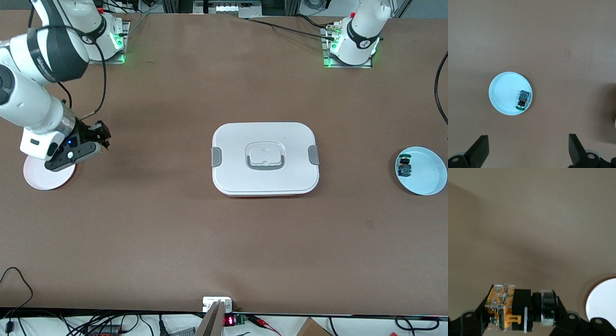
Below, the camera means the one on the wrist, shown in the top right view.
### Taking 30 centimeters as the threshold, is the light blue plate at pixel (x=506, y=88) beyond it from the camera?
yes

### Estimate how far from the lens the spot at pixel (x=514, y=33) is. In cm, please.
54.2 centimeters

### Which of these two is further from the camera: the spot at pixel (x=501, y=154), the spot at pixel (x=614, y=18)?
the spot at pixel (x=501, y=154)

